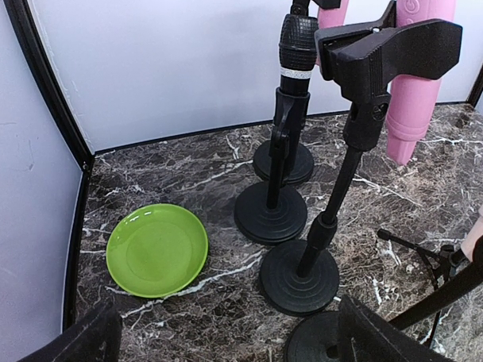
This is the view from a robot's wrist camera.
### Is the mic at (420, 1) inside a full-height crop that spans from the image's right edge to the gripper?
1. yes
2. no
1.

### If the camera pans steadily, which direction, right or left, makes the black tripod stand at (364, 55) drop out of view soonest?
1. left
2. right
1.

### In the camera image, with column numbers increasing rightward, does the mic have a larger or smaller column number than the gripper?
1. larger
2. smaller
1.

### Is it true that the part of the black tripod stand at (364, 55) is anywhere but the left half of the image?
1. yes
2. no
1.

